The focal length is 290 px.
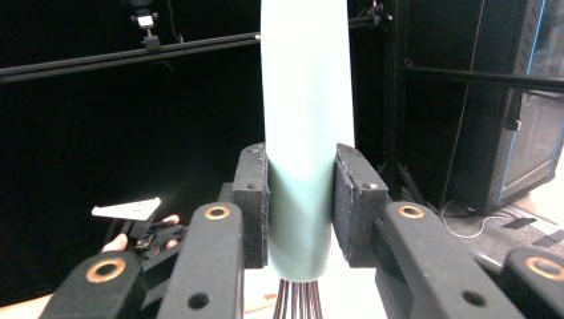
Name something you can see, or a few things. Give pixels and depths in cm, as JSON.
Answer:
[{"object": "teal handle", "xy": [302, 133], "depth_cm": 8.7}]

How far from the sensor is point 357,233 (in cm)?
7.9

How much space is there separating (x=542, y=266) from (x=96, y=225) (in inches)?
54.94

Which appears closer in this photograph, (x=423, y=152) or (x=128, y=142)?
(x=128, y=142)

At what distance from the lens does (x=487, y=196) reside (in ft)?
4.603

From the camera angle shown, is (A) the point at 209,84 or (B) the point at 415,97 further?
(B) the point at 415,97

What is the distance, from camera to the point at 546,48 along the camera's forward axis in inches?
47.52

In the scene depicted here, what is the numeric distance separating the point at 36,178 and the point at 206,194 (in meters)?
0.618

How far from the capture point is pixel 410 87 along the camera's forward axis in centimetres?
137.3

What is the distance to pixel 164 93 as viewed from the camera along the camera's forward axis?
110.2 cm

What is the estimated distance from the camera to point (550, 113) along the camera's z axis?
1419 millimetres

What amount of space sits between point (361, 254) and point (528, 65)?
1.528 meters

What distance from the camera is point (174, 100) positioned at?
112.4cm

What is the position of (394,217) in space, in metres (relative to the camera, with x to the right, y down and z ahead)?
(0.027, 0.014, 0.070)

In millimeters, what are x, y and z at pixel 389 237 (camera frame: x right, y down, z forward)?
(26, 19, 69)

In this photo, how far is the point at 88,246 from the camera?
118.5cm

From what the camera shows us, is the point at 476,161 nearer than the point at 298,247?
No

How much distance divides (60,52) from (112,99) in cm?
19.9
